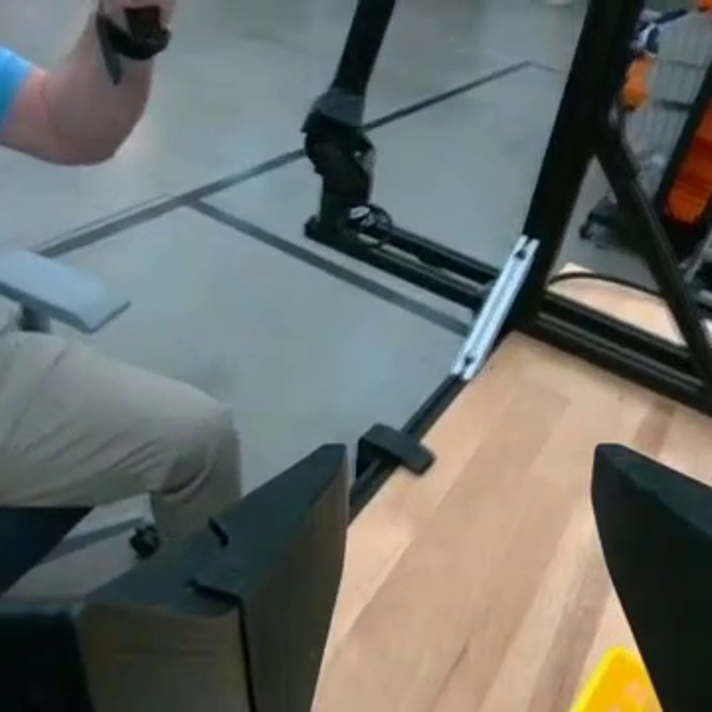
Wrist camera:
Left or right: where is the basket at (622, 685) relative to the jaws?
Right

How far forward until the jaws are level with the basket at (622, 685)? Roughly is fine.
~0.18 metres

